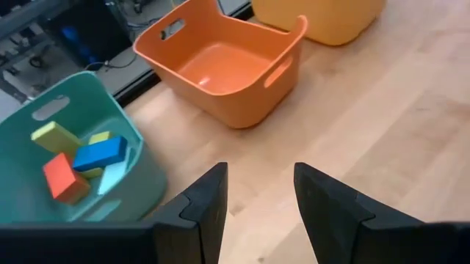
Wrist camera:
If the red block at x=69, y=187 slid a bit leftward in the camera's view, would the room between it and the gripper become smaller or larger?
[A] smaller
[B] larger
B
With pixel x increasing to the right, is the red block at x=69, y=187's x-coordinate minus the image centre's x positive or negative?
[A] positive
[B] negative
B
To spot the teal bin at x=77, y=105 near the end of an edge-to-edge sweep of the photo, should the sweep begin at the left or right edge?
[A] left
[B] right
B
